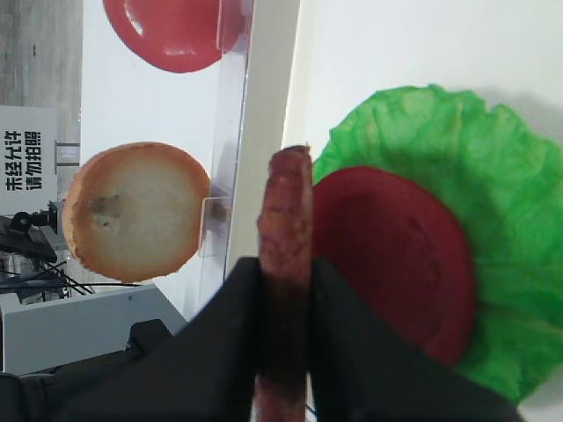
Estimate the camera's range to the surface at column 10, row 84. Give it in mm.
Estimated at 5638 mm.
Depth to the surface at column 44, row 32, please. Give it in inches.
It's 205.8 in away.
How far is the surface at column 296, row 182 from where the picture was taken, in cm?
Roughly 11.3 cm.
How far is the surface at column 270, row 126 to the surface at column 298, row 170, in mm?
Looks like 144 mm.
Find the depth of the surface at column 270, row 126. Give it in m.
I'd estimate 0.255 m.
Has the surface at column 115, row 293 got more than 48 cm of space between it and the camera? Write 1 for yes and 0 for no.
1
